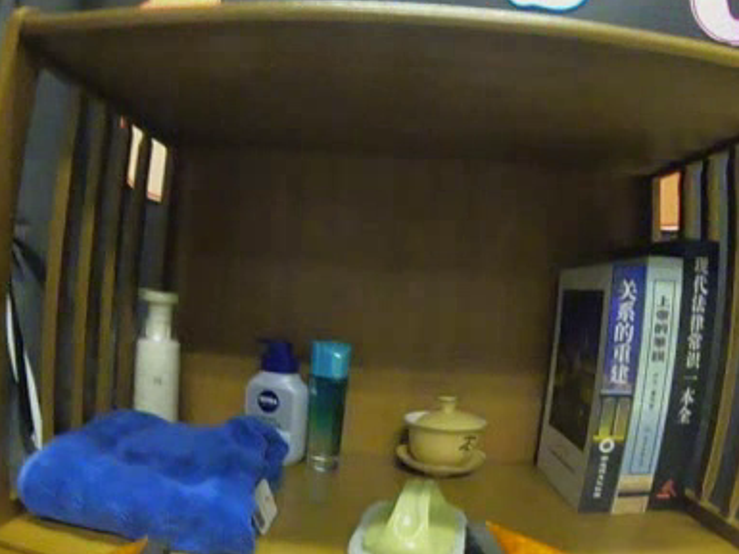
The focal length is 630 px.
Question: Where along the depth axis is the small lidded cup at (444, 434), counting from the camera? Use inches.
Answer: 23.1

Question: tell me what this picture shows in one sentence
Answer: a wooden shelf holding a blue towel, some bottles, a small lidded cup with a saucer and a few upright books, with a pale green and white object at the front.

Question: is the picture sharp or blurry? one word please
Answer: blurry

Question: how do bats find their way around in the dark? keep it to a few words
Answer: mostly by echolocation

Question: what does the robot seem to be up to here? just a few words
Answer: handling items on a shelf

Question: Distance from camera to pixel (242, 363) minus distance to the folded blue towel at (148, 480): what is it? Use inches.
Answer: 12.3

